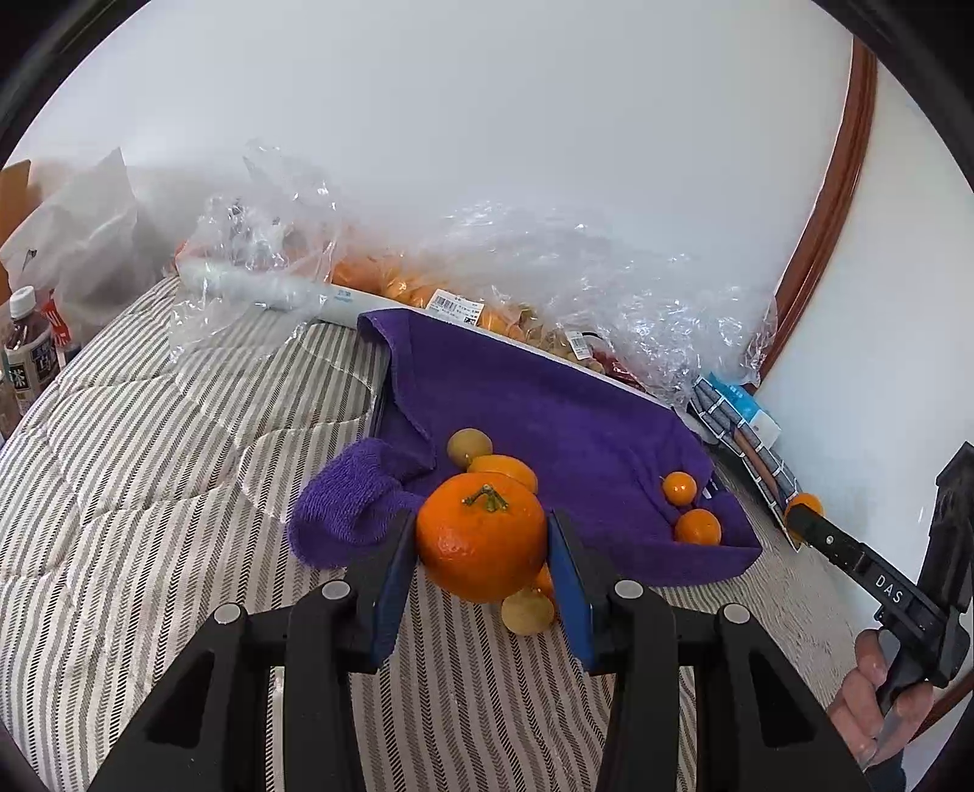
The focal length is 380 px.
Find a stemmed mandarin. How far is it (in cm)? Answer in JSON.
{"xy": [480, 533], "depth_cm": 10.3}
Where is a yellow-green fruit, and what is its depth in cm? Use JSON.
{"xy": [469, 446], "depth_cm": 22.6}
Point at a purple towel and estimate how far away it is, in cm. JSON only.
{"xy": [548, 415], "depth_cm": 33.3}
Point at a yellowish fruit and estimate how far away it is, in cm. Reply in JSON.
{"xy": [528, 613], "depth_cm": 15.7}
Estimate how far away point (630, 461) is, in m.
0.322
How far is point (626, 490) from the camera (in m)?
0.293
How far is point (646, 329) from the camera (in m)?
0.449
